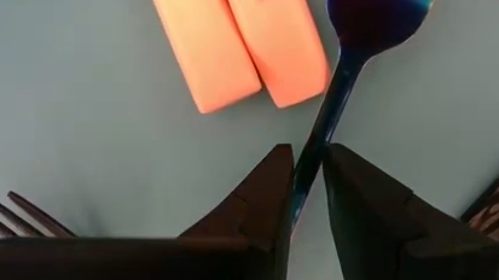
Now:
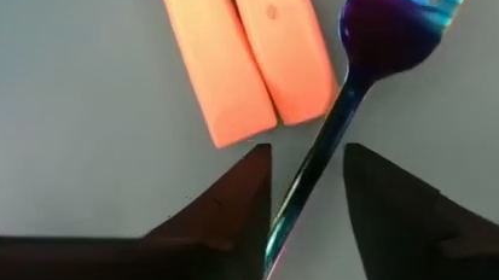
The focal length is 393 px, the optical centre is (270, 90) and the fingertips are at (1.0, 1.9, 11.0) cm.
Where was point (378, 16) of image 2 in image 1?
out of view
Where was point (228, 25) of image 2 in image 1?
[215, 8]
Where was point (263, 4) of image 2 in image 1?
out of view
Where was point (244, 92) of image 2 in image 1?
[228, 63]
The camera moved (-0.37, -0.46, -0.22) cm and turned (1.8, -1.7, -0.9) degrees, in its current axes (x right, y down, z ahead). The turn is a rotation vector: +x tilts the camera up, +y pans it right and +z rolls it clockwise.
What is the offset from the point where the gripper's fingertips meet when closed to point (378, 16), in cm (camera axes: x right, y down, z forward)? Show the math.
In image 1: out of view, so can't triangulate
Depth by eye ≈ 10.0 cm
Right of the camera = (x − centre x) × depth / focal length = (378 − 270) × 10.0 / 393 = 2.7 cm
Down from the camera = (y − centre y) × depth / focal length = (16 − 90) × 10.0 / 393 = -1.9 cm
Offset = (right, down, depth) − fingertips = (2.7, -1.9, 10.0) − (1.0, 1.9, 11.0) = (1.7, -3.8, -1.0) cm
Between the fingers? no
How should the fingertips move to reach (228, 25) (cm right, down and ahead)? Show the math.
In image 1: (215, 8)
Lens distortion: small
Without the rotation = (215, 8) rotated by (-1.8, 1.7, 0.9) degrees = (228, 20)
Shift in y = 20 − 25 = -5 px, too small to triangulate
Depth by eye ≈ 10.9 cm
Right of the camera = (x − centre x) × depth / focal length = (228 − 270) × 10.9 / 393 = -1.2 cm
Down from the camera = (y − centre y) × depth / focal length = (25 − 90) × 10.9 / 393 = -1.8 cm
Offset = (right, down, depth) − fingertips = (-1.2, -1.8, 10.9) − (1.0, 1.9, 11.0) = (-2.2, -3.7, -0.1) cm
Between the fingers? no
